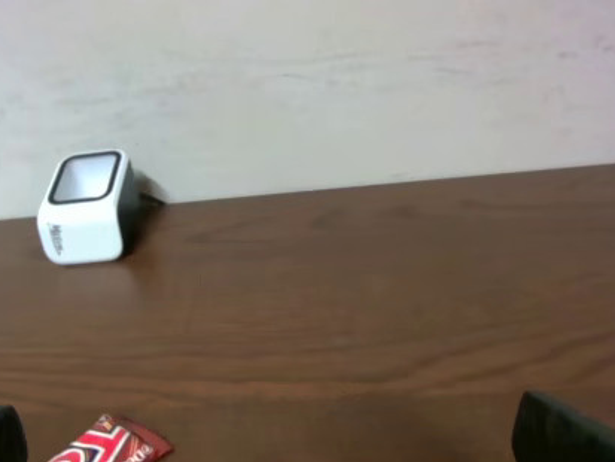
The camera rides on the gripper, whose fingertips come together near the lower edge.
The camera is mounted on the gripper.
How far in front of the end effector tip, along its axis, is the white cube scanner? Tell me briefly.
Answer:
378 mm from the fingertips.
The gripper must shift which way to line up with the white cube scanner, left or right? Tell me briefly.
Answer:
Left.
